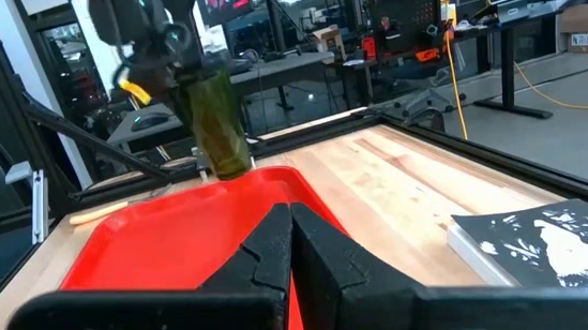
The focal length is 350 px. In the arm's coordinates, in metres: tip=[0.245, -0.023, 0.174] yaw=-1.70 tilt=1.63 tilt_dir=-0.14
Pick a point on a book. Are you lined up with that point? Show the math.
Book: at (527, 248)
Where the gripper would land if lowered vertically: below the image
Error right in the image ≈ 0.194 m
Error up in the image ≈ 0.171 m
Image right, in the arm's axes = (cos(yaw), sin(yaw)) = (cos(-1.70), sin(-1.70)) = (-0.129, -0.992)
Image up, in the arm's axes = (-sin(yaw), cos(yaw)) = (0.992, -0.129)
Move = error right × image right + error up × image up = 0.194 × (-0.129, -0.992) + 0.171 × (0.992, -0.129) = (0.145, -0.215) m
Goal = tip + move = (0.245, -0.023) + (0.145, -0.215) = (0.390, -0.238) m
Distance to move = √(0.145² + (-0.215)²) = 0.259 m
Lined up (within 0.02 m)? 0.259 ≥ 0.02, so no
